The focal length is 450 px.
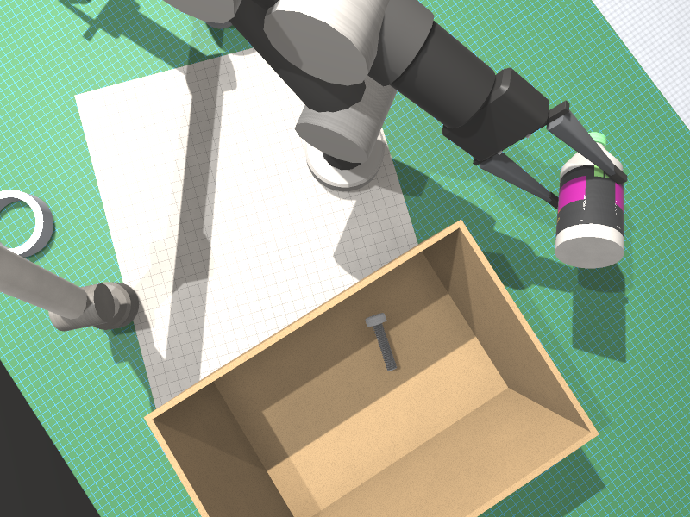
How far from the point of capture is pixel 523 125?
0.41 m

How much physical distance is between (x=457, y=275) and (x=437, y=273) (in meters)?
0.09

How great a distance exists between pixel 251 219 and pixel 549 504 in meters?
0.62

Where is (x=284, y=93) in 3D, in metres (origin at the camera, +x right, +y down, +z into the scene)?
(-0.095, -0.259, 0.703)

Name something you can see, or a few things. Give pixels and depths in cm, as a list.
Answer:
- bottle (589, 213): 43.8 cm
- bolt (382, 339): 65.2 cm

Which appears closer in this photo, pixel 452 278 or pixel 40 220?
pixel 452 278

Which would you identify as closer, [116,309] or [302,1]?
[302,1]

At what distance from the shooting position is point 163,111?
69.5 cm

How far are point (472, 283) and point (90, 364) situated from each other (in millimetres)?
559

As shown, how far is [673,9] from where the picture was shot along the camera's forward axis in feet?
5.41

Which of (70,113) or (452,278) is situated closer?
(452,278)

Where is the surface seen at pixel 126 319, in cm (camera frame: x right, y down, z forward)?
(-31.2, 8.7, 64.0)

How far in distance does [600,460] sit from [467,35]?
0.69m

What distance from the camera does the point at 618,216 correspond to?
43.8 centimetres

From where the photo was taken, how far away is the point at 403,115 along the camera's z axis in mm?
706

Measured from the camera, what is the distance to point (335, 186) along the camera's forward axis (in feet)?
2.17

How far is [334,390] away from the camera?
2.187ft

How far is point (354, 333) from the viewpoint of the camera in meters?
0.67
